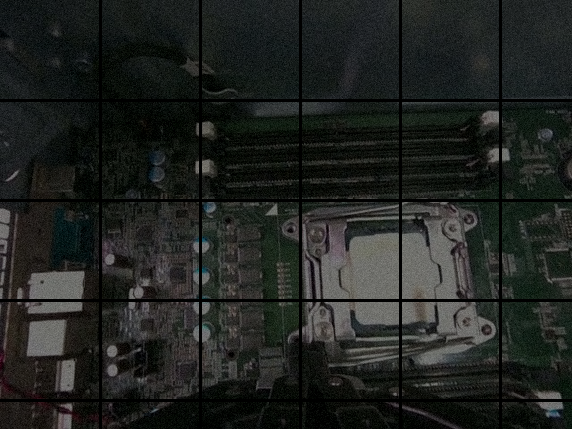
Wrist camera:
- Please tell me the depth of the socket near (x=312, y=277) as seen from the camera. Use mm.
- Depth: 177 millimeters.
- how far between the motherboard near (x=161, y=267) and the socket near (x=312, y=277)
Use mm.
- Just about 77 millimeters.
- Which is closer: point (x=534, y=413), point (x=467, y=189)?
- Point (x=534, y=413) is nearer the lens.
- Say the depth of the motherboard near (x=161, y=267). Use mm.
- It's about 180 millimeters away.
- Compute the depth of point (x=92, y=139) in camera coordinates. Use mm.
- Estimated at 194 millimeters.
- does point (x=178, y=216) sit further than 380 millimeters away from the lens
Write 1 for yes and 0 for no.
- 0
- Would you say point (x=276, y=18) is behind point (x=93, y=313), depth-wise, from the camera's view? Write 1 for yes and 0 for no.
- 0
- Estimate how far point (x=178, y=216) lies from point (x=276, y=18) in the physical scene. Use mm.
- Close to 105 millimeters.
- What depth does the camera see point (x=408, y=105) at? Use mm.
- Somewhere near 196 millimeters.
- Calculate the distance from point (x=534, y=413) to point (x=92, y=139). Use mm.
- 258 millimeters or so.
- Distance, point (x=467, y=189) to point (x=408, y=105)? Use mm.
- Just about 56 millimeters.
